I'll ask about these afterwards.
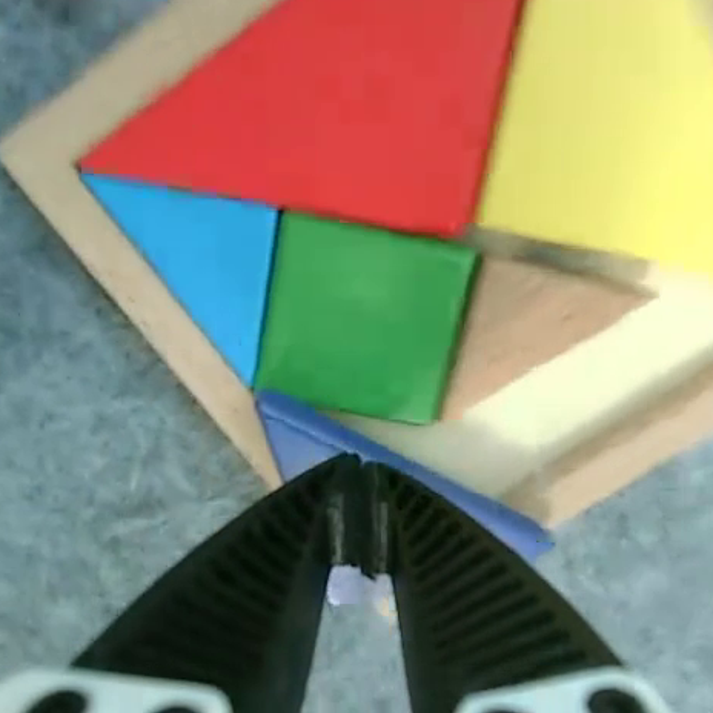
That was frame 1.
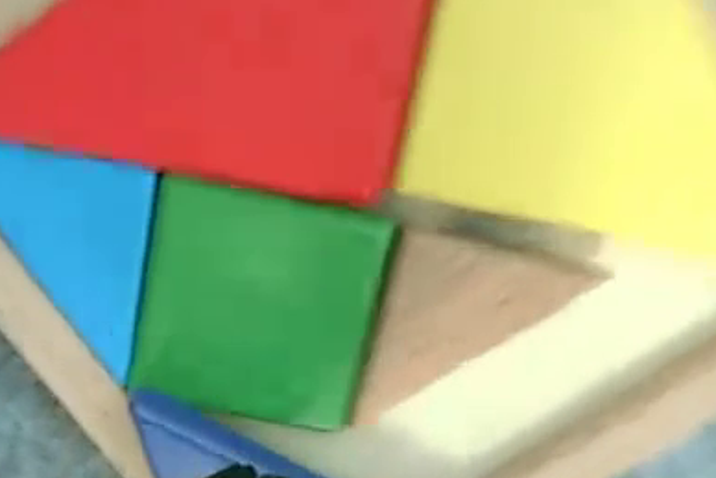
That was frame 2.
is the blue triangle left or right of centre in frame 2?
Left.
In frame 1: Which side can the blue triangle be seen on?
Left.
